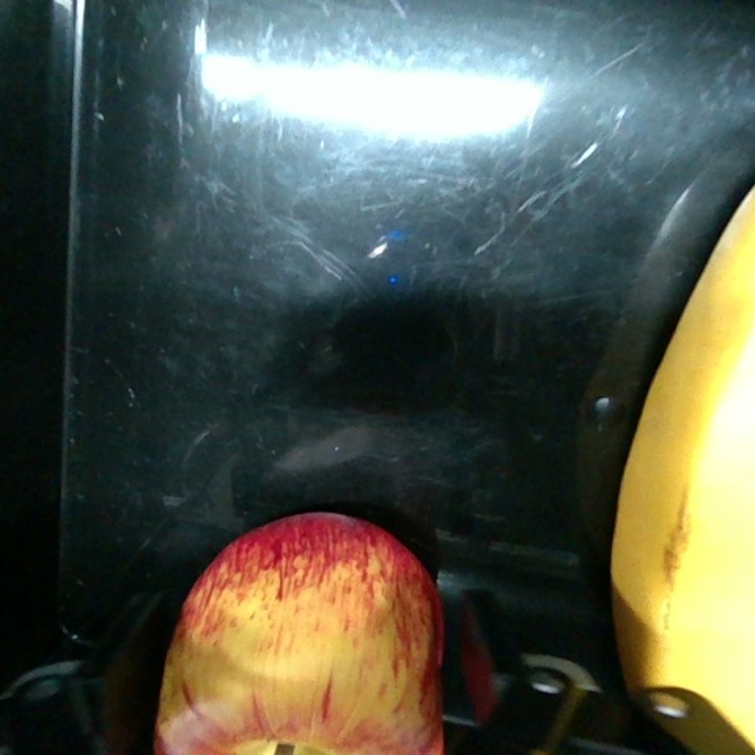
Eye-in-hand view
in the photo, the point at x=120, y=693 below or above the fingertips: Below.
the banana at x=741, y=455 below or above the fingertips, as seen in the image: Above.
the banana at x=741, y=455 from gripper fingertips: 11.0 centimeters.
